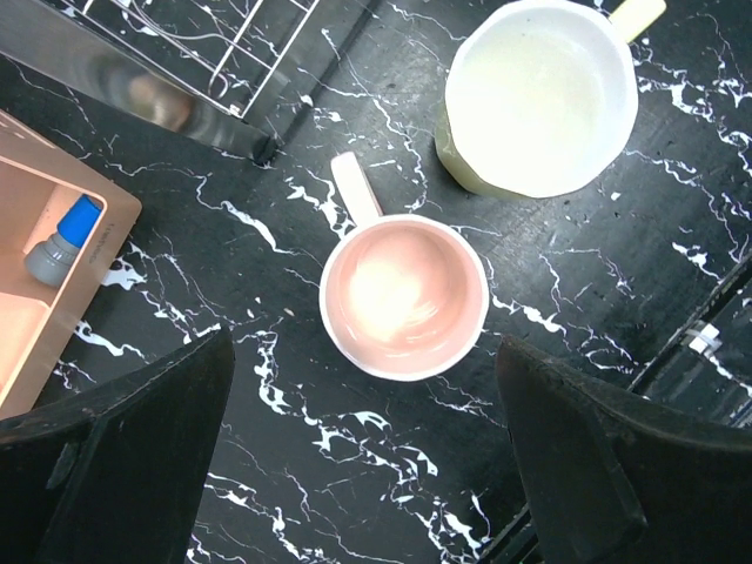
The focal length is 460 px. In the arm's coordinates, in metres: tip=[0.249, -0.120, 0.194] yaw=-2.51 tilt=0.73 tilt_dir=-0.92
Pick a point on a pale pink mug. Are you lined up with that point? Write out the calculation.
Pale pink mug: pixel (405, 297)
Going straight down, the gripper lands at: (372, 276)
Gap right in the picture ≈ 0.024 m
Gap up in the picture ≈ -0.015 m
Picture right, in the arm's axes = (cos(yaw), sin(yaw)) = (cos(-2.51), sin(-2.51)) = (-0.807, -0.590)
Picture up, in the arm's axes = (-sin(yaw), cos(yaw)) = (0.590, -0.807)
Move = gap right * picture right + gap up * picture up = 0.024 * (-0.807, -0.590) + (-0.015) * (0.590, -0.807) = (-0.028, -0.002) m
Goal = tip + move = (0.249, -0.120) + (-0.028, -0.002) = (0.221, -0.122) m
Length of the move = sqrt((-0.028)^2 + (-0.002)^2) = 0.028 m
Lined up (within 0.02 m)? 0.028 >= 0.02, so no
